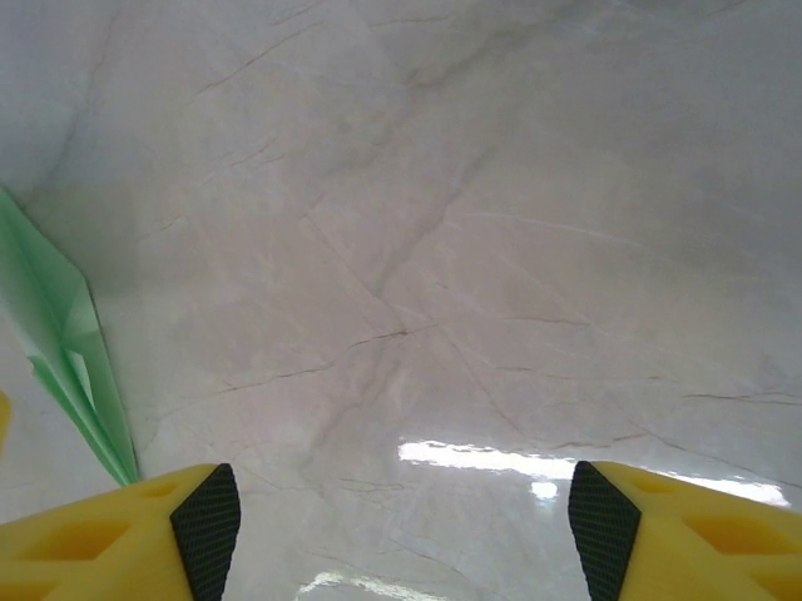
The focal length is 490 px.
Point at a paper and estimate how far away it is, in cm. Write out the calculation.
Pixel: (45, 299)
Opposite edges: (26, 355), (96, 321)
Size in the image = sqrt((96 - 26)^2 + (355 - 321)^2) = 78 px
Physical size ≈ 4.1 cm
Distance from the camera = focal length * physical size / size in the image = 490 * 4.1 / 78 = 25.8 cm
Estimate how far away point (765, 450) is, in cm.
13.0
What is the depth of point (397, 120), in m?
0.16
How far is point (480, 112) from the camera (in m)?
0.15
